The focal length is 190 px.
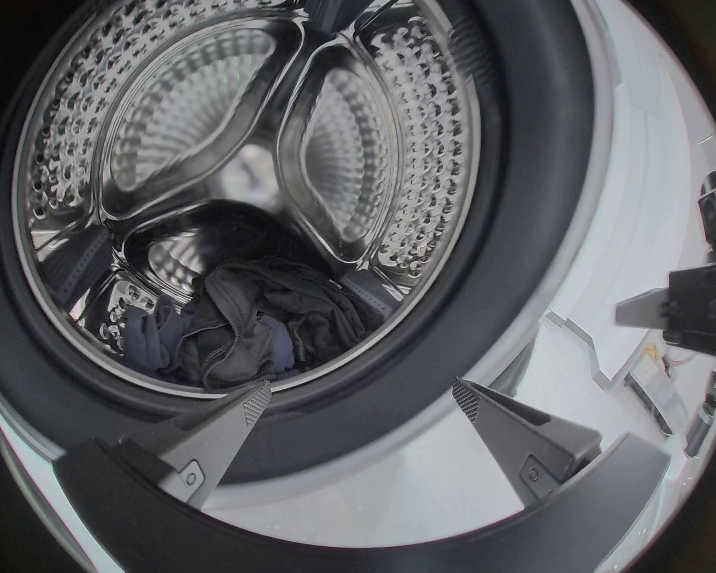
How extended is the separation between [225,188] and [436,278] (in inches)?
10.97

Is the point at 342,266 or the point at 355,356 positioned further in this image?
the point at 342,266

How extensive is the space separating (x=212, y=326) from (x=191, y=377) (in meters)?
0.053

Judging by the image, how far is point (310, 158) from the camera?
9.42 inches

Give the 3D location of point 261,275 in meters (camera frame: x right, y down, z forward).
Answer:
(-0.112, -0.011, 0.214)

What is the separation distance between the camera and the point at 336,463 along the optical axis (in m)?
0.105

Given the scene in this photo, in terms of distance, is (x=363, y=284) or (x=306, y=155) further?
(x=363, y=284)

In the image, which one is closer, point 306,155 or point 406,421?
point 406,421

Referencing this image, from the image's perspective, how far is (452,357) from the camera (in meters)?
0.123

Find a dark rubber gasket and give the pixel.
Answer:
(523,187)

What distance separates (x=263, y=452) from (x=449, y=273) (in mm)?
193

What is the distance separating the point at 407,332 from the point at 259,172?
264 millimetres

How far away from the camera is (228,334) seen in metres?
0.161

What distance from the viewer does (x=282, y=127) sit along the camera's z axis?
0.194 meters

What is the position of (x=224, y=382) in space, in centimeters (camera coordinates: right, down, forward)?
(-11.9, 8.7, 14.2)

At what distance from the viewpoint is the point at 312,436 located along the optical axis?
0.398 feet

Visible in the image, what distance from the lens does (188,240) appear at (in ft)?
0.773

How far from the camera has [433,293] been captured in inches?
5.88
